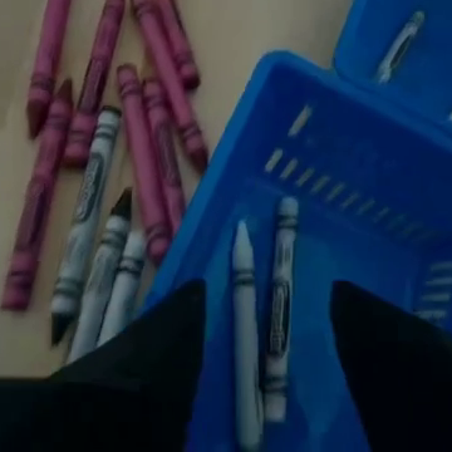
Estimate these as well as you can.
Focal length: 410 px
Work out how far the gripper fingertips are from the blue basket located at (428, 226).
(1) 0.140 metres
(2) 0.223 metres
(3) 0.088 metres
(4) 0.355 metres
(3)
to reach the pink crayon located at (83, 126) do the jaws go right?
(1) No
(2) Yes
(1)
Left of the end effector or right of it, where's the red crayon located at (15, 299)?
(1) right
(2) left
(2)
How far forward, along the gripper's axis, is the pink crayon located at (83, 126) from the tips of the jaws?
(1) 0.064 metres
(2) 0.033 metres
(1)
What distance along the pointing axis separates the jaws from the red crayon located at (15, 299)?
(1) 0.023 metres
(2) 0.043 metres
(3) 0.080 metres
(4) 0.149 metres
(1)
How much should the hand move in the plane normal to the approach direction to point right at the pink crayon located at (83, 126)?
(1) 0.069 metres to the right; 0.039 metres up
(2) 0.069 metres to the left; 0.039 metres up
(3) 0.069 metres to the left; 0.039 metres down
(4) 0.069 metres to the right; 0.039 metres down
(2)
